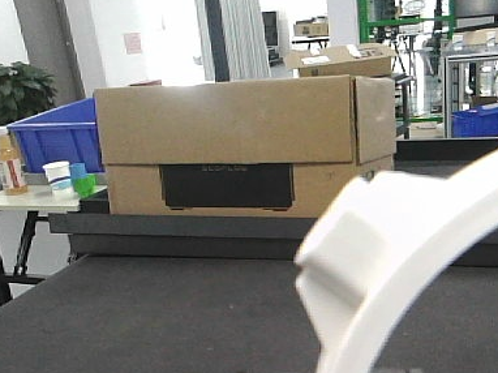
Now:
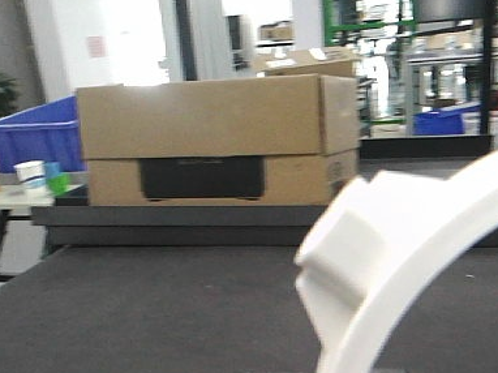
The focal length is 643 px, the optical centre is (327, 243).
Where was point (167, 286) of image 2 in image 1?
[187, 302]
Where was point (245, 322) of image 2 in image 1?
[268, 347]
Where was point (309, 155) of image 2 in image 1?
[342, 164]
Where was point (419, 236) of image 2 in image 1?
moved
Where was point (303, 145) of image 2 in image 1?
[334, 152]
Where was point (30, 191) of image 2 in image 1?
[57, 192]
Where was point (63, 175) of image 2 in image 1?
[90, 176]
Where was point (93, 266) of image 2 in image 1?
[112, 277]
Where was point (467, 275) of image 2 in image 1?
out of view
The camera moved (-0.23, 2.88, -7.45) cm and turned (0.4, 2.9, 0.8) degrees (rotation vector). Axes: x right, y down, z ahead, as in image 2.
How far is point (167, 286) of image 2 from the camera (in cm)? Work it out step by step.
Match in image 1: (187, 302)
Lens distortion: small
With the camera's turn undone = (187, 302) rotated by (-0.4, -2.9, -0.8) degrees = (153, 309)
Parallax in y = 309 - 286 = 23 px
Pixels from centre = 309 - 243 = 66 px
Depth = (focal length * move down - pixels from centre * move ahead) / parallax = (643 * 2.88 - 66 * (-7.45)) / 23 = (1851.84 - (-491.7)) / 23 = 2343.54 / 23 = 101.9 cm
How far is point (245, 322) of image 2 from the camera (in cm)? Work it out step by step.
Match in image 1: (268, 347)
Lens distortion: small
With the camera's turn undone = (268, 347) rotated by (-0.4, -2.9, -0.8) degrees = (236, 353)
Parallax in y = 353 - 322 = 31 px
Pixels from centre = 353 - 243 = 110 px
Depth = (focal length * move down - pixels from centre * move ahead) / parallax = (643 * 2.88 - 110 * (-7.45)) / 31 = (1851.84 - (-819.5)) / 31 = 2671.34 / 31 = 86.2 cm
